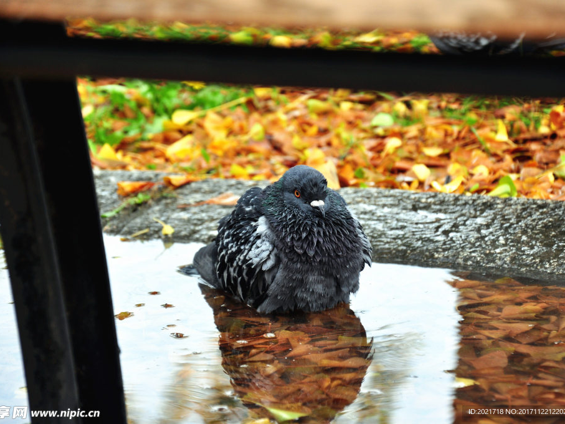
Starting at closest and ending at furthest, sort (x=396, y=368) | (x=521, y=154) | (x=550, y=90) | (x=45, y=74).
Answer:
(x=550, y=90)
(x=45, y=74)
(x=396, y=368)
(x=521, y=154)

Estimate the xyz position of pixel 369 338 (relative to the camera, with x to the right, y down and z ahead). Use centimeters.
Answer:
(44, 64, 276)

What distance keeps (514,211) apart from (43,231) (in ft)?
10.4

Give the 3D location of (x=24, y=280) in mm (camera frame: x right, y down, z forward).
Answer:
(-666, 176, 1419)

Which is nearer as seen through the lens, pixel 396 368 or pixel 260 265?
pixel 396 368

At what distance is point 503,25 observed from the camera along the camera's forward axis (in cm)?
67

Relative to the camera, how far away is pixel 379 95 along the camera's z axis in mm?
6849

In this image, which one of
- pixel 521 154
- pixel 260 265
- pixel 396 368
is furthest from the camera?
pixel 521 154

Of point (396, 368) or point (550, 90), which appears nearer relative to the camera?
point (550, 90)

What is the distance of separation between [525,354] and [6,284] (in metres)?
2.92

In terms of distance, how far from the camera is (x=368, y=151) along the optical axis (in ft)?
18.1

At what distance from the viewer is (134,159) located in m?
5.89

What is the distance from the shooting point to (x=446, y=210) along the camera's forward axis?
3879mm

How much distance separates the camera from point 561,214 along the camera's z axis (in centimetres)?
358

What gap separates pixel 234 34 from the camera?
7.98 m

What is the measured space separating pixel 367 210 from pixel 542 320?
5.19 ft

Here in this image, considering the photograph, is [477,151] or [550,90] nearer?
[550,90]

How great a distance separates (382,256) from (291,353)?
1.12 meters

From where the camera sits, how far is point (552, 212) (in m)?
3.62

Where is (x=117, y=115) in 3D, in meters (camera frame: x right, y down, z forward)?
(-2.12, -1.24, 7.04)

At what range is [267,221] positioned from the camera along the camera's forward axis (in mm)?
3194

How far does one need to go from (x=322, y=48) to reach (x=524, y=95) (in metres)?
0.31

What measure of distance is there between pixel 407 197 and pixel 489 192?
78 cm
